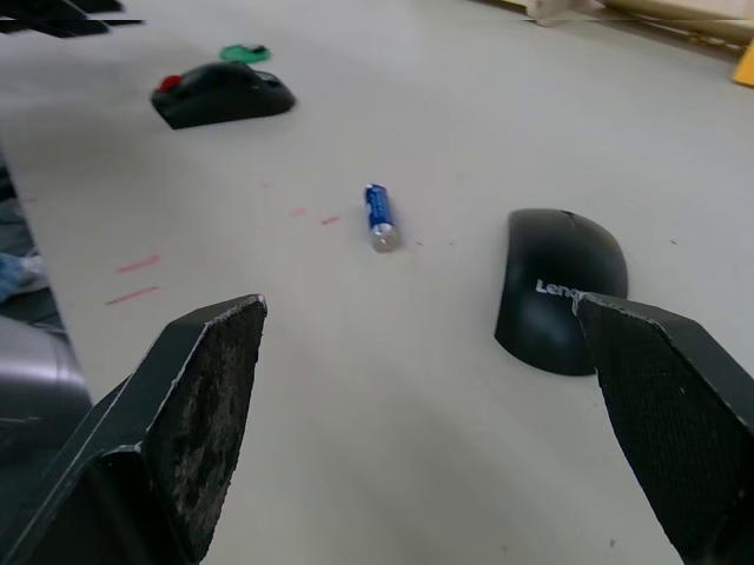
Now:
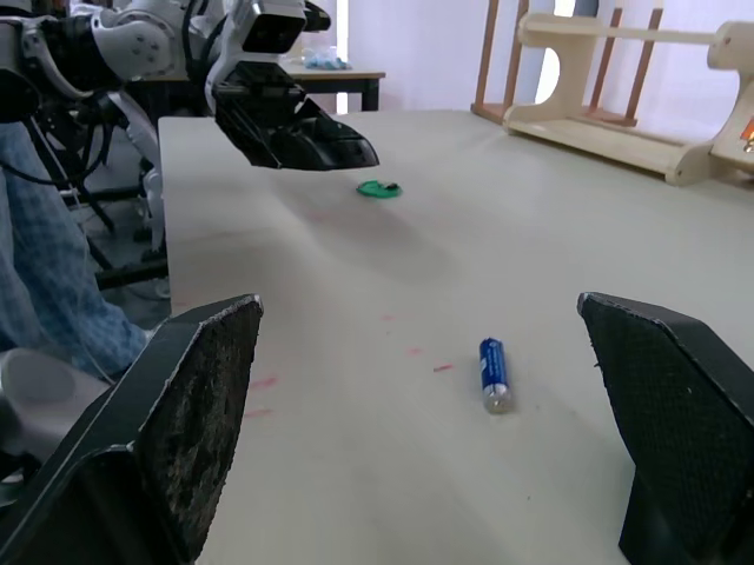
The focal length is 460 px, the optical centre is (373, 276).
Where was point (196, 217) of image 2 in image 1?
[27, 103]
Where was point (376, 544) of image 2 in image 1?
[281, 378]
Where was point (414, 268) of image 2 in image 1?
[290, 130]
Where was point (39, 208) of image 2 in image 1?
out of view
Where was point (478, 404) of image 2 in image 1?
[366, 244]
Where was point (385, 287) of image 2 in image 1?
[263, 152]
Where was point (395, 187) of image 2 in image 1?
[262, 50]
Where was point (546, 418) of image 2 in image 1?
[429, 248]
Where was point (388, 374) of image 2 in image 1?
[275, 234]
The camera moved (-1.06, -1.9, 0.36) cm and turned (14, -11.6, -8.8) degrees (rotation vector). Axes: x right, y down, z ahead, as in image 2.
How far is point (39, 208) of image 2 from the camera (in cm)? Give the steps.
Match in image 1: out of view, so can't triangulate
Depth by eye ≈ 109.4 cm
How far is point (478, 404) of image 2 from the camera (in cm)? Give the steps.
Match in image 1: (366, 244)
Lens distortion: small
With the camera's turn undone = (366, 244) rotated by (-14, 11.6, 8.8) degrees = (457, 364)
Shift in y = 364 − 404 = -40 px
Pixels from centre = 364 − 276 = 88 px
Depth = (focal length × move down − pixels from centre × move ahead) ÷ shift = (460 × (-1.9) − 88 × 0.36) ÷ (-40) = (-874 − 31.68) ÷ (-40) = -905.68 ÷ (-40) = 22.6 cm
